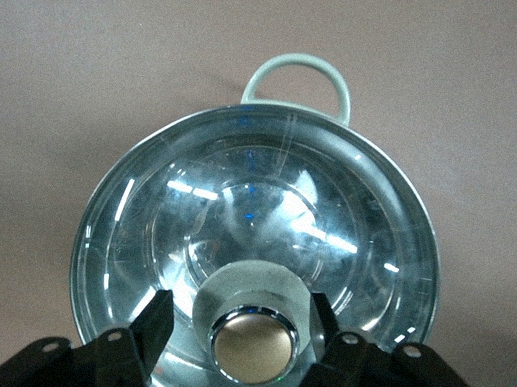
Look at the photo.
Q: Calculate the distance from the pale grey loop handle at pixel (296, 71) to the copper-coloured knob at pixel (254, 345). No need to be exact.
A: ~26cm
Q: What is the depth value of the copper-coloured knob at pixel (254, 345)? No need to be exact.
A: ~15cm
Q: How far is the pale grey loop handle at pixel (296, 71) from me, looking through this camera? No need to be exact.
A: ~31cm
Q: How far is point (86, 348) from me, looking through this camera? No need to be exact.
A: ~11cm
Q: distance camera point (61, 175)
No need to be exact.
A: ~32cm
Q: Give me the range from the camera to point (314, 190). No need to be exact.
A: ~25cm
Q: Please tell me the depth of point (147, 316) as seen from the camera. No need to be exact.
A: ~13cm
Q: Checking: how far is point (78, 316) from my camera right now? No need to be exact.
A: ~19cm
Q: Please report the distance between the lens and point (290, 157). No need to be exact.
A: ~23cm
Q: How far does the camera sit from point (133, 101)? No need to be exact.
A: ~31cm
